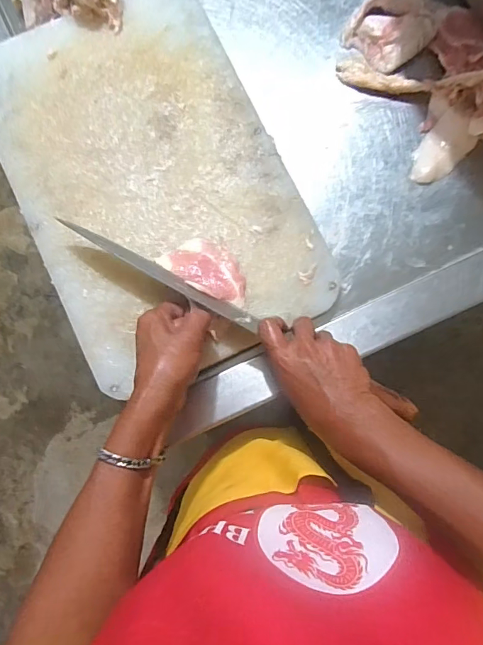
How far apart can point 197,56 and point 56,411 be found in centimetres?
111.1

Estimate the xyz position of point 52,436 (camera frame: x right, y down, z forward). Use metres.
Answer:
(-0.590, 0.357, 1.276)

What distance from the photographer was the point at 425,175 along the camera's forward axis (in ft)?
1.750

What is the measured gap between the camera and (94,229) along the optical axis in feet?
1.617

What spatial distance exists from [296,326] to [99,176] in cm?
28.8

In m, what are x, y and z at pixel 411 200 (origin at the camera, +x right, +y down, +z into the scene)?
(0.197, -0.140, 0.535)

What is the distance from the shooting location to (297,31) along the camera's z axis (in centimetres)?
57.5

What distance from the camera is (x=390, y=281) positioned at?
0.516 m

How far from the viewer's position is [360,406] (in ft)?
1.262

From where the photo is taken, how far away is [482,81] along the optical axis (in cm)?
51.5

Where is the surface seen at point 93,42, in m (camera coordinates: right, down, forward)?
(-0.179, -0.334, 0.542)

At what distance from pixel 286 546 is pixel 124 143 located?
46.5 centimetres

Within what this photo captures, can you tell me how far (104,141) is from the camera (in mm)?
519

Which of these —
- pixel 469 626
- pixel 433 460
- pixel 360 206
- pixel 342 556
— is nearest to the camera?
pixel 469 626

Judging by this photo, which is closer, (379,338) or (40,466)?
(379,338)

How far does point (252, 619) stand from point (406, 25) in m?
0.635

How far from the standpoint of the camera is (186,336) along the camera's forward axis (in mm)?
408

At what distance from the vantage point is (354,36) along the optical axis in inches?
22.45

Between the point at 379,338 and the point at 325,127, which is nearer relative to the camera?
the point at 379,338

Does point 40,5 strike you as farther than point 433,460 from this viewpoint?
Yes

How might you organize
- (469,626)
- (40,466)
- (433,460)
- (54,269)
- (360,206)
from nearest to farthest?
(469,626) < (433,460) < (54,269) < (360,206) < (40,466)

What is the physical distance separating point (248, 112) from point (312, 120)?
0.277ft

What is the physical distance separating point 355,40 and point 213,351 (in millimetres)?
423
